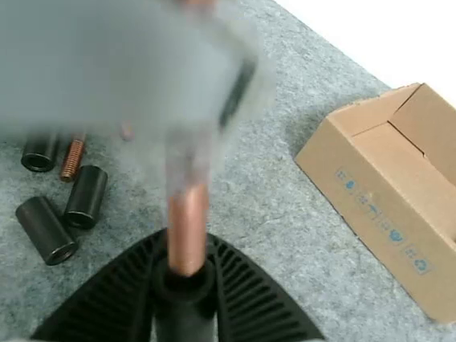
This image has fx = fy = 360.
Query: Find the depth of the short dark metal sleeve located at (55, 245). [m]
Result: 0.183m
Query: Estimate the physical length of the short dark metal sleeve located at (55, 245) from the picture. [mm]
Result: 37mm
